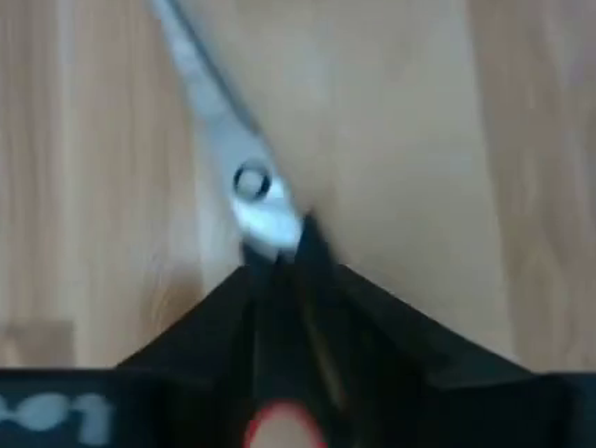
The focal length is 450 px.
How far up or down in the gripper frame must the TCP shift to be aligned with the scissor blade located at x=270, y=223?
-> 0.8 centimeters up
So if I just push forward from here, do I pass within 3 centimeters of the scissors located at x=300, y=341?
(1) Yes
(2) No
-> 1
What is the lateral distance, with direction, from the gripper tips to the scissor blade?
-> 0.5 centimeters to the left
How far forward along the gripper's pointing direction does the scissor blade sit relative to the gripper's fingertips?
(1) 2.0 centimeters
(2) 4.2 centimeters
-> 1
